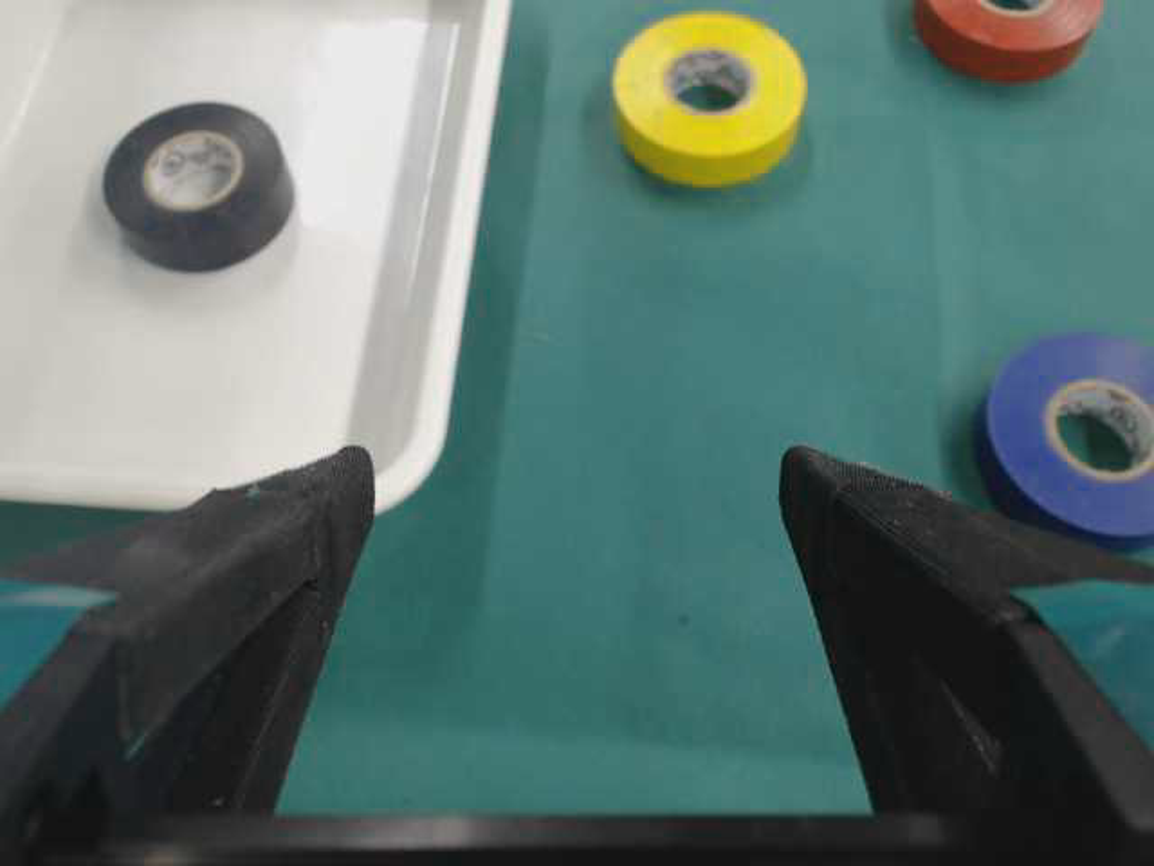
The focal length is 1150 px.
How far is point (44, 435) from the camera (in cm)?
40.2
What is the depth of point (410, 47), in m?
0.483
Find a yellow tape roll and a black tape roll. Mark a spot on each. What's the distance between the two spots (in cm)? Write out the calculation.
Yellow tape roll: pixel (707, 85), depth ≈ 46.8 cm
Black tape roll: pixel (199, 184), depth ≈ 44.6 cm
Difference in the image plane ≈ 20.6 cm
Depth difference = 46.8 − 44.6 = 2.2 cm
Distance = √(difference in the image plane² + depth difference²) = √(20.6² + 2.2²) = 20.7 cm
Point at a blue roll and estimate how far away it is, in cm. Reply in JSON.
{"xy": [1075, 374], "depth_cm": 38.5}
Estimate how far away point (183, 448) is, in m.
0.399
